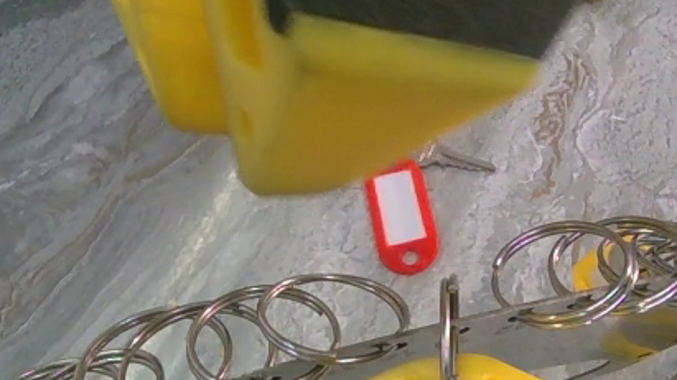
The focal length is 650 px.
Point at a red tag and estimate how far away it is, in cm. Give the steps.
Location: (397, 193)
Endpoints: (373, 225), (431, 212)
Span in pixels = √((431 - 373)² + (225 - 212)²) = 59 px
Real span ≈ 2.1 cm
Depth = focal length · real span / span in pixels = 650 · 2.1 / 59 = 23.1 cm
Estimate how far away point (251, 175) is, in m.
0.08
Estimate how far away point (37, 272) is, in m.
0.23
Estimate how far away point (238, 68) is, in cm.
7.4
